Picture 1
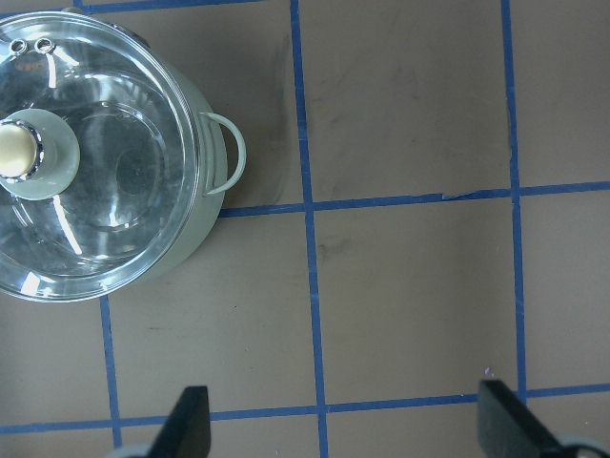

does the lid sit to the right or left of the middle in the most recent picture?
left
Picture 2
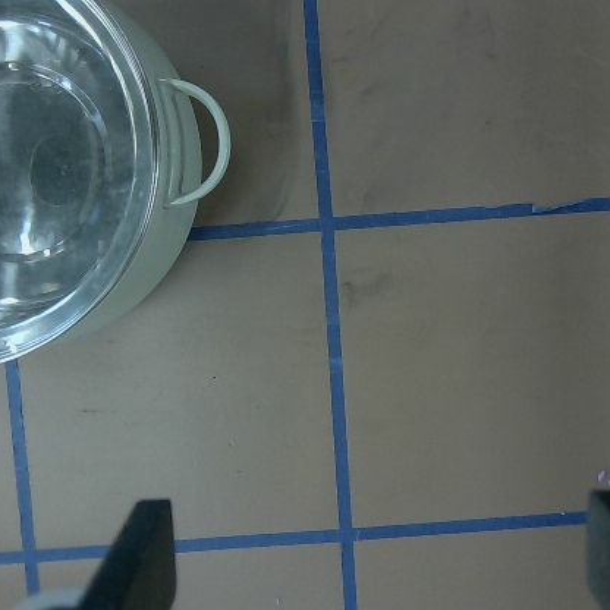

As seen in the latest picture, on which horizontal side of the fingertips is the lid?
left
